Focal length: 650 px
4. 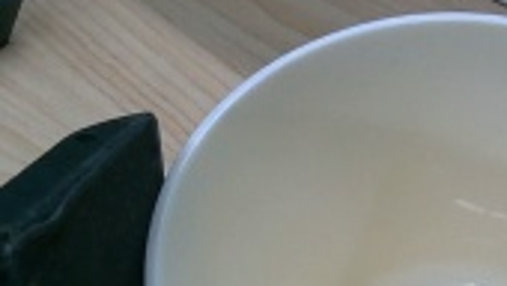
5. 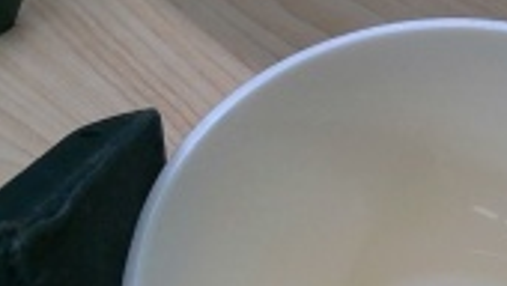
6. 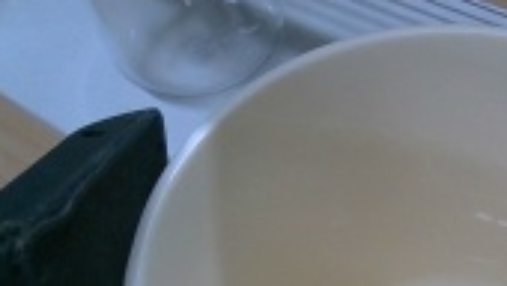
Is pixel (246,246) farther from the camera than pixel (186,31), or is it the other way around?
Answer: pixel (186,31)
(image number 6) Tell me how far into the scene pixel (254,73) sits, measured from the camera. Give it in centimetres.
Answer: 27.1
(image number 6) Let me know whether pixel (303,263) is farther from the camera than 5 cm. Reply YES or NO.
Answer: YES
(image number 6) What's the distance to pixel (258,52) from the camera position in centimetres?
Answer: 26.3
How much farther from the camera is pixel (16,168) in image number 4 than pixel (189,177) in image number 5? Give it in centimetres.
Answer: 14.9
